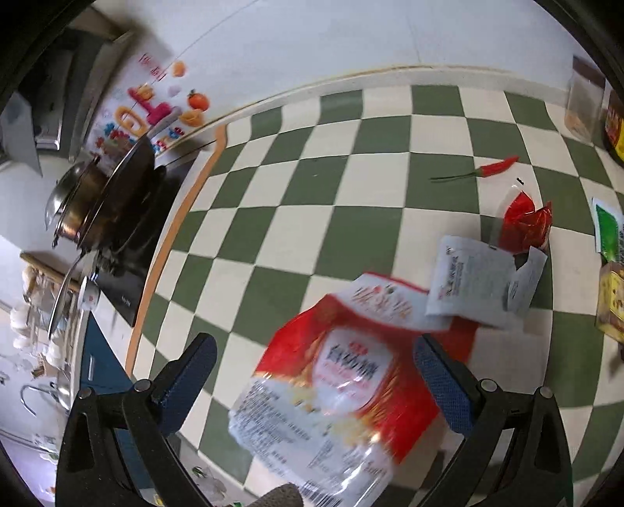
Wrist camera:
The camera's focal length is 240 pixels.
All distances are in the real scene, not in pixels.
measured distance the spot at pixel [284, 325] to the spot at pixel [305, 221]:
10.3 centimeters
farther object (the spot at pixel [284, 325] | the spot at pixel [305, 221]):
the spot at pixel [305, 221]
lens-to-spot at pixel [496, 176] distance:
16.3 centimeters
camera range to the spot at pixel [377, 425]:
12.4 centimeters
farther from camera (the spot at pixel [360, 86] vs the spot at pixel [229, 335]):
the spot at pixel [360, 86]
